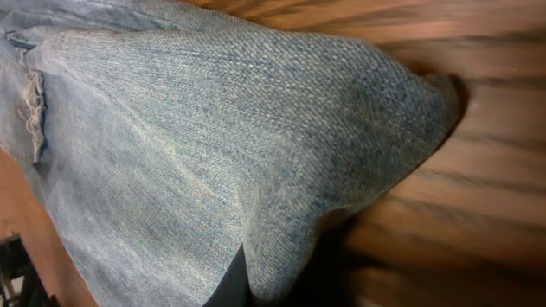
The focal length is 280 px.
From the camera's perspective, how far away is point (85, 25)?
177 mm

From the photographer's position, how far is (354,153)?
0.074m

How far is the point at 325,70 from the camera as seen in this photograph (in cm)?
7.4

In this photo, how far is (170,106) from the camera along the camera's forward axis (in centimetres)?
12.0

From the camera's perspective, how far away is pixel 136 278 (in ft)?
0.469

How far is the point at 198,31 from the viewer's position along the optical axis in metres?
0.107

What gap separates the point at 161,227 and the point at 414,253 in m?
0.108

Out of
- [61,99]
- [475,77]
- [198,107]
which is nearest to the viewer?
[475,77]

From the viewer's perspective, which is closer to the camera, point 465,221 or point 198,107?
point 465,221

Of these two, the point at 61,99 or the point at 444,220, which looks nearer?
the point at 444,220

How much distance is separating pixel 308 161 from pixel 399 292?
46mm

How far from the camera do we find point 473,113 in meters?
0.062

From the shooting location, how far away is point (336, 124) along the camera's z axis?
0.074 meters

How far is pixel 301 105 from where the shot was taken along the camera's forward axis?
7.8cm

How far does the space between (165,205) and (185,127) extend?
0.134 ft

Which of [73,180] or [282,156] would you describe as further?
[73,180]

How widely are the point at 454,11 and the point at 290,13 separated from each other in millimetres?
45

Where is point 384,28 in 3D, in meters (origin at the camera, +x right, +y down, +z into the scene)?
(0.029, -0.032, 0.072)

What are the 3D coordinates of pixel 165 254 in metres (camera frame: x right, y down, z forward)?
(-0.050, 0.047, 0.130)

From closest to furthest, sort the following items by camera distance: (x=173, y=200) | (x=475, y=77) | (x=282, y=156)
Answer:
(x=475, y=77) → (x=282, y=156) → (x=173, y=200)

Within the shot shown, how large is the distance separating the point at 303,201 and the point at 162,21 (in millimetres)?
107

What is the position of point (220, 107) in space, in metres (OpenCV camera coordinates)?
(-0.019, -0.016, 0.101)

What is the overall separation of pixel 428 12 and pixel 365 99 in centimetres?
2.4
